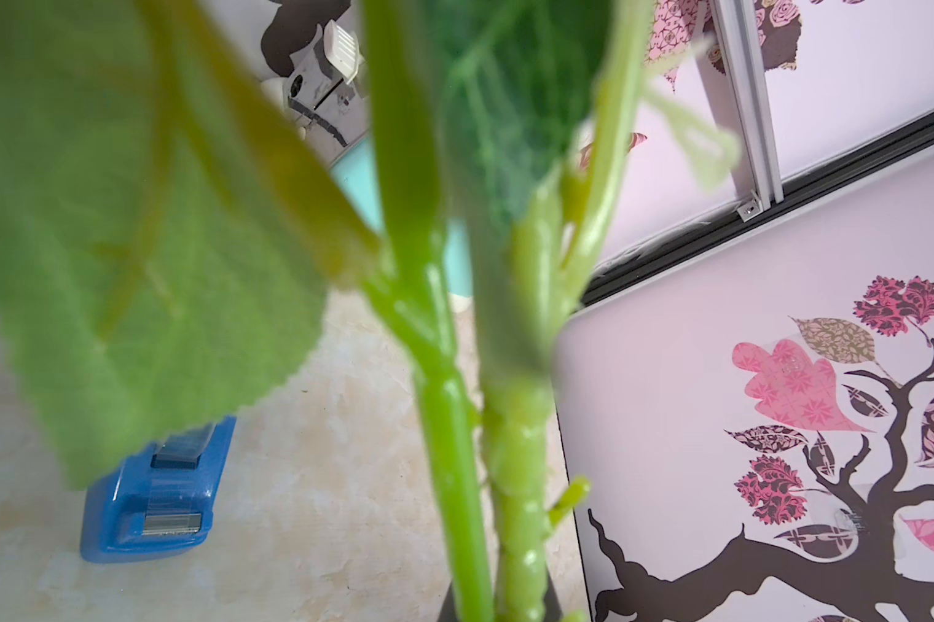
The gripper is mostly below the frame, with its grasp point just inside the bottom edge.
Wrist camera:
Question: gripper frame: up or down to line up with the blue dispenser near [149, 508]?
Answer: down

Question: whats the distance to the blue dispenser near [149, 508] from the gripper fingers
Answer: 21.7 cm

